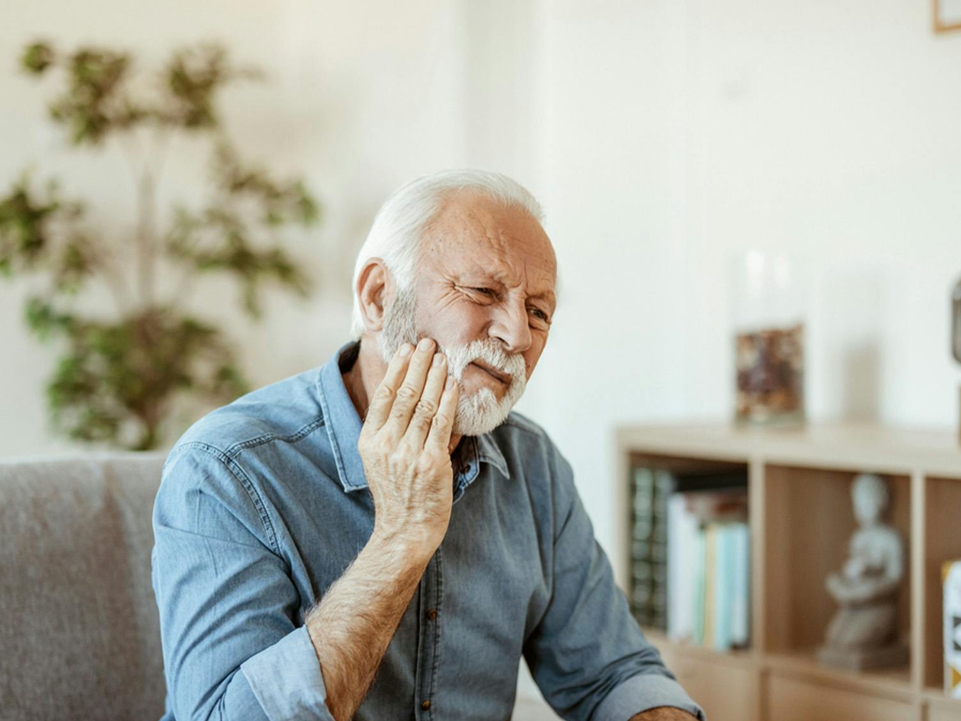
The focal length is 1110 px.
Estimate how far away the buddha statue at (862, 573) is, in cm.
194.4
